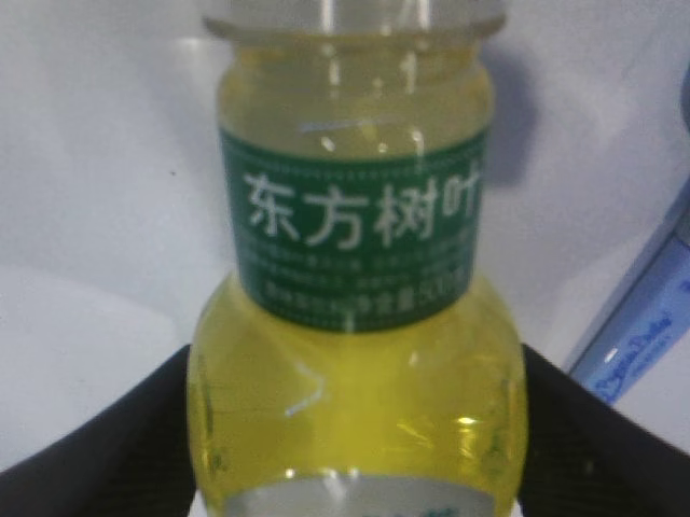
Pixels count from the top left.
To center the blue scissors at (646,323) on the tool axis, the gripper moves 73 mm right and 5 mm up.
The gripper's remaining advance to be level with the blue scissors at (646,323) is 18 mm.
